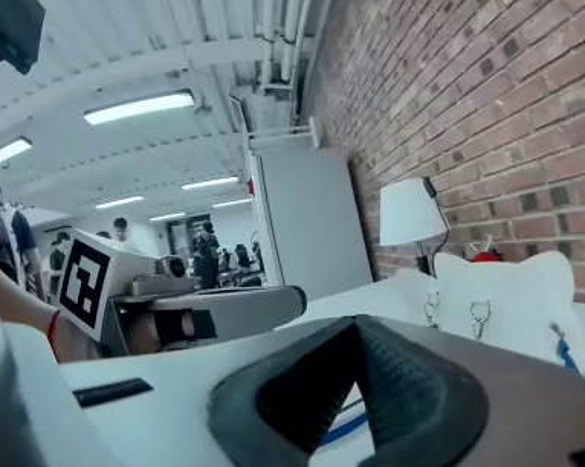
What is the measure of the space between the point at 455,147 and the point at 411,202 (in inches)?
9.02

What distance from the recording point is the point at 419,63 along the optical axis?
1.858 feet

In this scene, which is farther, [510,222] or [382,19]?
[382,19]

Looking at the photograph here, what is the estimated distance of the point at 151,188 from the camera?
4.303m

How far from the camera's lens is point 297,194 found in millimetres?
1259

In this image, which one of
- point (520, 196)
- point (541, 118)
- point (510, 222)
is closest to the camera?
point (541, 118)

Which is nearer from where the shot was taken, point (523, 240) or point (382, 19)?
point (523, 240)

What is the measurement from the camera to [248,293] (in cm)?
16.7

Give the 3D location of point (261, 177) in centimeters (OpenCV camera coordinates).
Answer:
(-17.0, -29.7, 124.7)

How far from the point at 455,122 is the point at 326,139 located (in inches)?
57.45

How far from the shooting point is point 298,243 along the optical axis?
1.251m

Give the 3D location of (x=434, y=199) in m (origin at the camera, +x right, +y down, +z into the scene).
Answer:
(0.381, -0.089, 0.539)

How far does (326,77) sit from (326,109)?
0.254 meters

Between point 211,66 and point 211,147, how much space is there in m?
1.707

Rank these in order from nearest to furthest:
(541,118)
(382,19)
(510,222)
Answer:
(541,118)
(510,222)
(382,19)

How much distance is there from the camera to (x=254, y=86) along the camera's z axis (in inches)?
93.99

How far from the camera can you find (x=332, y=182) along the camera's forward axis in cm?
128.3

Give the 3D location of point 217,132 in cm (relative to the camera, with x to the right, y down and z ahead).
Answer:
(-125.0, -157.4, 353.8)

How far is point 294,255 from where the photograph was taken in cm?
124.5

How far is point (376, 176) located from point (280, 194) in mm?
522

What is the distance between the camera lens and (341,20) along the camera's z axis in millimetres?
1037

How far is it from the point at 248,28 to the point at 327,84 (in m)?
1.010

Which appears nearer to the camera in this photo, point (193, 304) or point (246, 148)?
point (193, 304)
